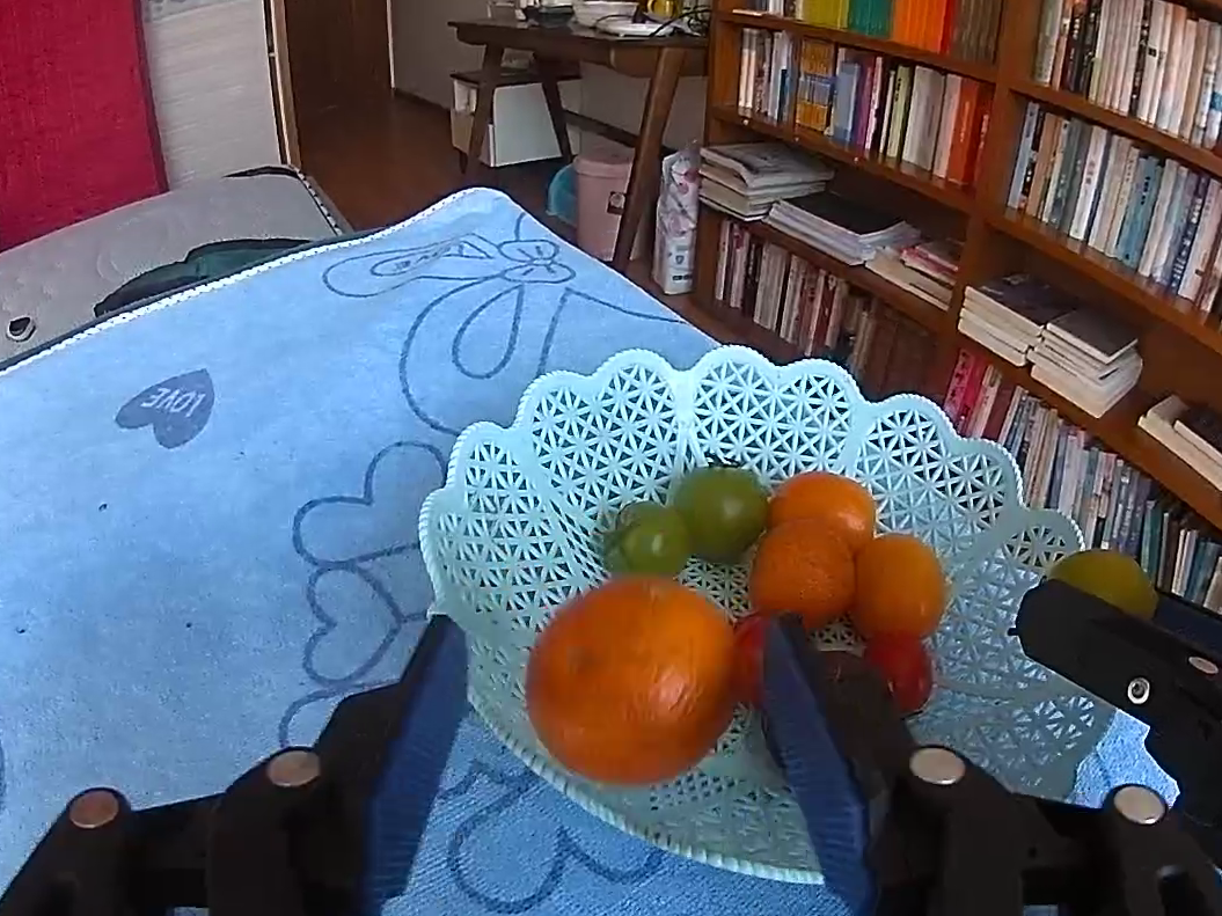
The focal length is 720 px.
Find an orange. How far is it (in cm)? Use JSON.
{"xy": [631, 667], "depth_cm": 10.0}
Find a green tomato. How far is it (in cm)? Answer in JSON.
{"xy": [722, 505], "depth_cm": 25.2}
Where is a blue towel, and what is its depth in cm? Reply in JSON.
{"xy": [130, 563], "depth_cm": 25.3}
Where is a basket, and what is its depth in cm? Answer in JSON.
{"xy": [528, 500], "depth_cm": 24.4}
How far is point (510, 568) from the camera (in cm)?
22.5
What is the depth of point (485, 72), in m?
2.40
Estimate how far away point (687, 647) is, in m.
0.10
